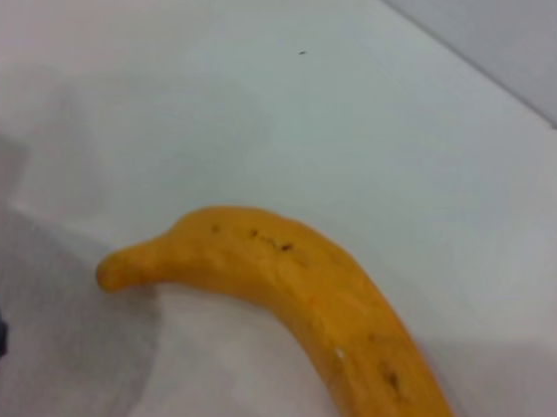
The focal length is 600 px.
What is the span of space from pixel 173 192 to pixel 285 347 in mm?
90

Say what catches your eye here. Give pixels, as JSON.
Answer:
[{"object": "banana", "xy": [309, 303]}]

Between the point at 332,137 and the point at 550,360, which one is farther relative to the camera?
the point at 332,137

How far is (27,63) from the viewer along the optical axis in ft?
1.038

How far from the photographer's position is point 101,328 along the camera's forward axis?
0.796 feet

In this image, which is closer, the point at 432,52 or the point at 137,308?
the point at 137,308

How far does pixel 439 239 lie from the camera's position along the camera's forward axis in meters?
0.278

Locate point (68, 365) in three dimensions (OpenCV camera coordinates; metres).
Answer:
(-0.080, 0.060, 0.233)

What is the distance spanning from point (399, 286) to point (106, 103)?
0.170 meters

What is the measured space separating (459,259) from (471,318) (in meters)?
0.029

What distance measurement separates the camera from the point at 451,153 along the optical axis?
0.307 m

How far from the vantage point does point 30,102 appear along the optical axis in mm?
302

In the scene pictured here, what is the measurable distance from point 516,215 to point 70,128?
8.60 inches

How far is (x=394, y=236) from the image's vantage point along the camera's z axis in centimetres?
27.7

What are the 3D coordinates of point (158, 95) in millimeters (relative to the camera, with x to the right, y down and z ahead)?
(-61, -58, 313)

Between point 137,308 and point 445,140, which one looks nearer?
point 137,308

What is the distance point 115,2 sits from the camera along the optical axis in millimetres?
348

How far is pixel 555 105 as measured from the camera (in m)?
0.310
